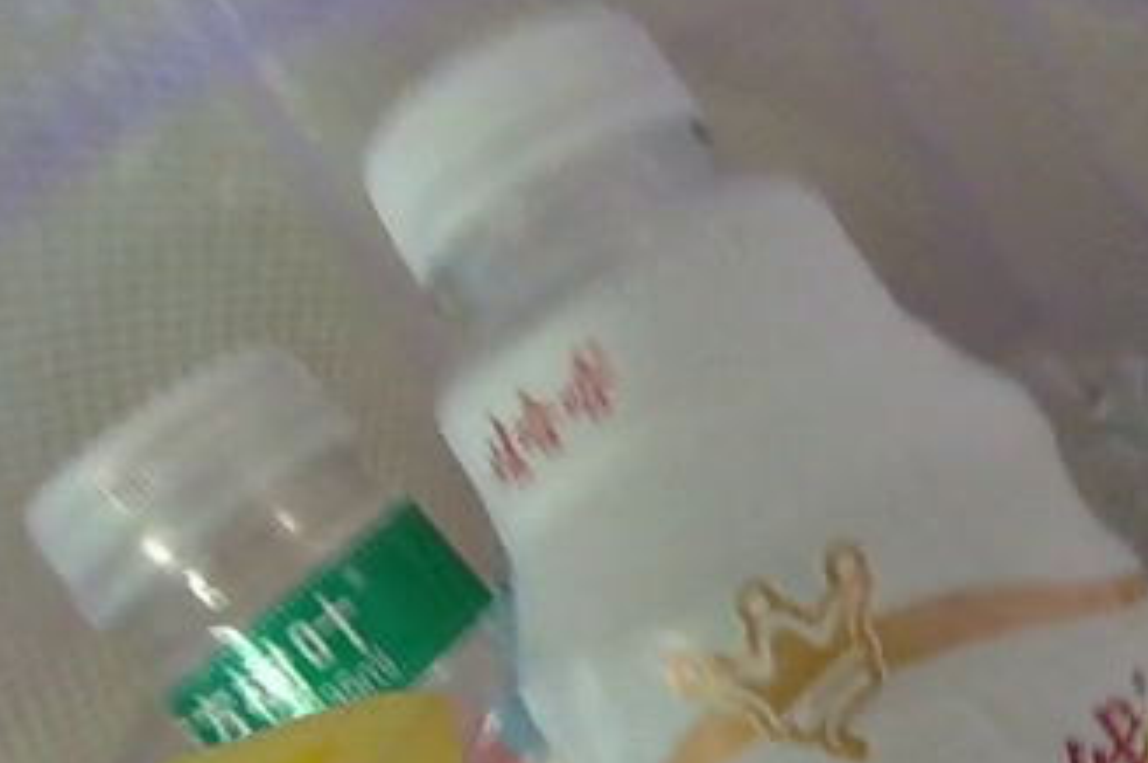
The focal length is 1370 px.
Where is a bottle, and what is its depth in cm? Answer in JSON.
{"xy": [845, 656], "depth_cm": 12.8}
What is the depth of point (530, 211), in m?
0.158
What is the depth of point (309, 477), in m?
0.178
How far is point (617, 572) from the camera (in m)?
0.137
